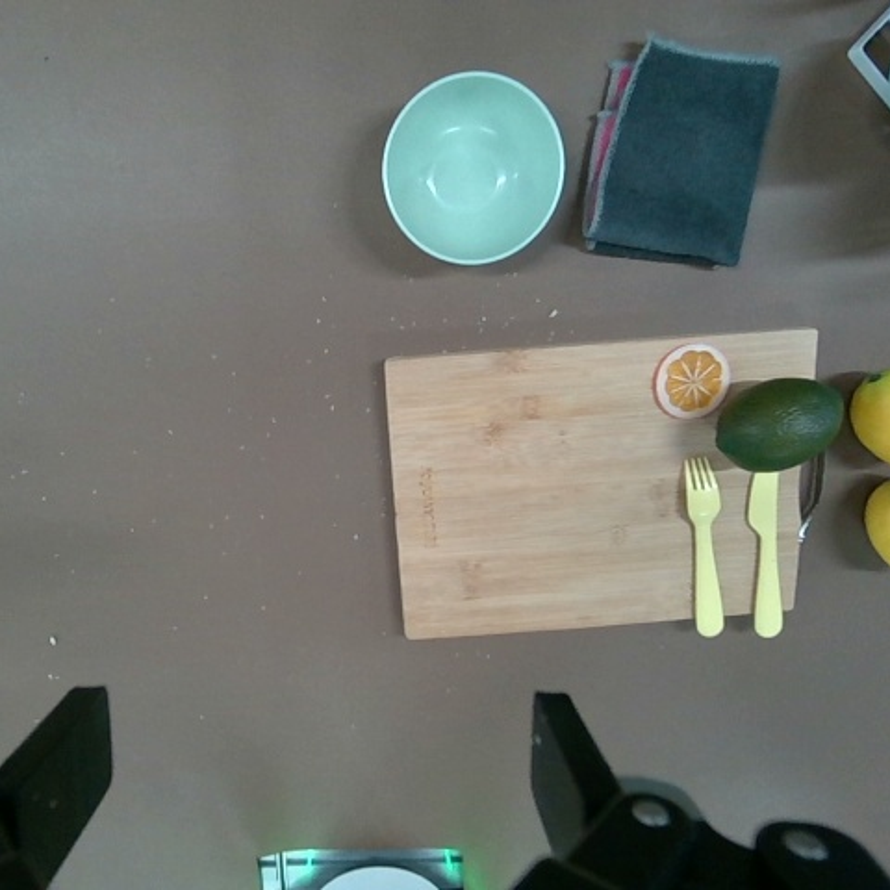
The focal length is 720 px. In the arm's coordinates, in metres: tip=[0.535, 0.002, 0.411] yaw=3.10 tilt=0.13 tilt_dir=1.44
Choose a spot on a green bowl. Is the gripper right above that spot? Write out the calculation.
Green bowl: pixel (475, 149)
Where the gripper would land: (362, 397)
Gap right in the image ~ 0.083 m
Gap up in the image ~ 0.181 m
Image right, in the arm's axes = (cos(yaw), sin(yaw)) = (cos(3.10), sin(3.10)) = (-0.999, 0.042)
Image up, in the arm's axes = (-sin(yaw), cos(yaw)) = (-0.042, -0.999)
Move = gap right * image right + gap up * image up = 0.083 * (-0.999, 0.042) + 0.181 * (-0.042, -0.999) = (-0.091, -0.177) m
Target = tip + move = (0.535, 0.002) + (-0.091, -0.177) = (0.444, -0.175) m
Length of the move = sqrt((-0.091)**2 + (-0.177)**2) = 0.199 m
Lined up (within 0.02 m)? 0.199 >= 0.02, so no
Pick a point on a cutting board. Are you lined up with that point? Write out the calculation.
Cutting board: pixel (538, 481)
Where the gripper would land: (362, 397)
Gap right in the image ~ 0.139 m
Gap up in the image ~ -0.065 m
Image right, in the arm's axes = (cos(yaw), sin(yaw)) = (cos(3.10), sin(3.10)) = (-0.999, 0.042)
Image up, in the arm's axes = (-sin(yaw), cos(yaw)) = (-0.042, -0.999)
Move = gap right * image right + gap up * image up = 0.139 * (-0.999, 0.042) + (-0.065) * (-0.042, -0.999) = (-0.136, 0.071) m
Target = tip + move = (0.535, 0.002) + (-0.136, 0.071) = (0.399, 0.073) m
Length of the move = sqrt((-0.136)**2 + 0.071**2) = 0.153 m
Lined up (within 0.02 m)? 0.153 >= 0.02, so no
